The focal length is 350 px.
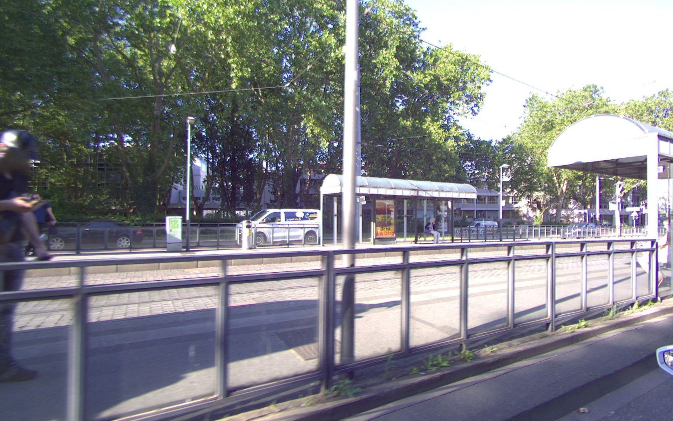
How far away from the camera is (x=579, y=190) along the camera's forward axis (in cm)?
6119

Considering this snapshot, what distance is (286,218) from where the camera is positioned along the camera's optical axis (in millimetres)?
19498

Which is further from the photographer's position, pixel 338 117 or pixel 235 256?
pixel 235 256

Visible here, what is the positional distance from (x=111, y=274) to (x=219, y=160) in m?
28.1

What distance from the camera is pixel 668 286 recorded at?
601 centimetres

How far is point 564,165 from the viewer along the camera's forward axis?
281 inches

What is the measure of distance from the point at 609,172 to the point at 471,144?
31963 mm

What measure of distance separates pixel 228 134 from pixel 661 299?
35.9 metres

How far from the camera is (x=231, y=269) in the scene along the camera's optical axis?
9551 millimetres

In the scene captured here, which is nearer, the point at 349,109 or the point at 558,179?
the point at 349,109

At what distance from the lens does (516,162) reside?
166 ft

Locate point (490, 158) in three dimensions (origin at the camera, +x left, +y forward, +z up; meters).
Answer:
(-16.80, 38.19, 5.85)

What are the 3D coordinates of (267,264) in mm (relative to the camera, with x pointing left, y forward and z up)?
(2244, 10850, -1536)

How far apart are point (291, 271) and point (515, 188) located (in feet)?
180

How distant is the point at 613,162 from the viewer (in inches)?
323

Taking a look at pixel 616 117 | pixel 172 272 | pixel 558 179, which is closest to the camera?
pixel 616 117

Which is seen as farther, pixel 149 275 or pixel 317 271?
pixel 317 271

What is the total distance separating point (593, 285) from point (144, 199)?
1032 inches

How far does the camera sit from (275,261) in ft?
36.7

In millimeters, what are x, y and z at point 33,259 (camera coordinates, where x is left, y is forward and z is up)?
(2397, 2706, -349)

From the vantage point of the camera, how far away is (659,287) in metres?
6.36

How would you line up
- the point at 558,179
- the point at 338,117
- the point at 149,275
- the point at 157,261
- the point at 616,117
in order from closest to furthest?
the point at 338,117, the point at 616,117, the point at 149,275, the point at 157,261, the point at 558,179

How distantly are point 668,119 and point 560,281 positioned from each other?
55.4m
